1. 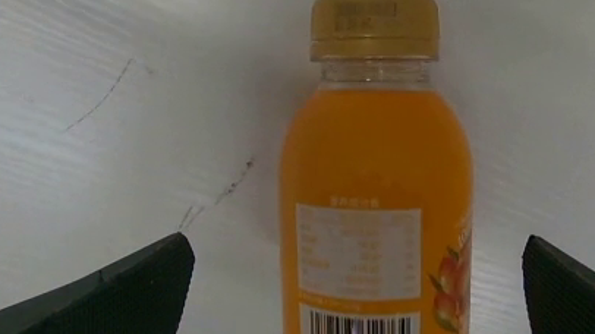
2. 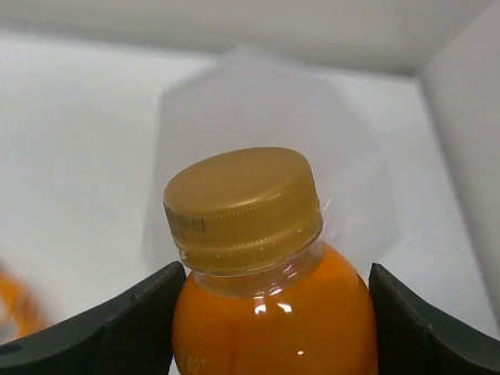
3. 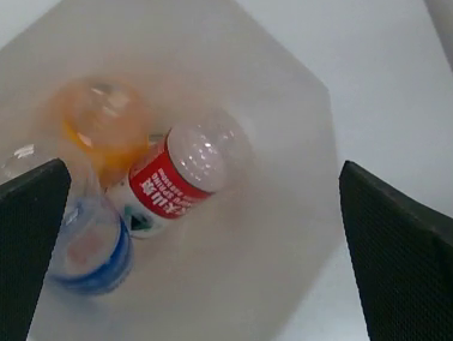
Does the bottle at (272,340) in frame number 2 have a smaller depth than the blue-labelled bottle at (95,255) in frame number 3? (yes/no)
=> Yes
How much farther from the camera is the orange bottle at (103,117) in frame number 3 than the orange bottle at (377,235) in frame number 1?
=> 22 centimeters
